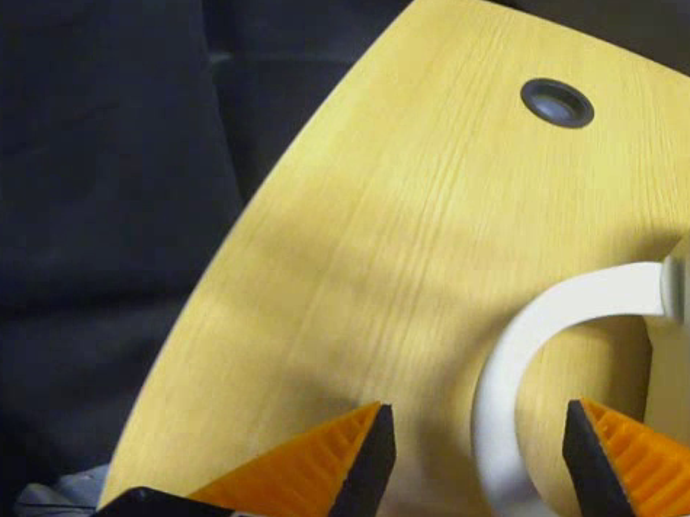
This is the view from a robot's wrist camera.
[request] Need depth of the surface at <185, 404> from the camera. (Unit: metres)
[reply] approx. 0.169 m
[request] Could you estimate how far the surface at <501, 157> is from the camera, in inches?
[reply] approx. 9.4 in
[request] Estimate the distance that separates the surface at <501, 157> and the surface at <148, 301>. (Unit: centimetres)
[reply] approx. 55.1 cm
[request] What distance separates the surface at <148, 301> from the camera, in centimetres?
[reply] approx. 62.1 cm
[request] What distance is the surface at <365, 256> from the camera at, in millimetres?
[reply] approx. 205 mm
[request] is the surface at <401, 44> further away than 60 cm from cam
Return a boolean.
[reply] false
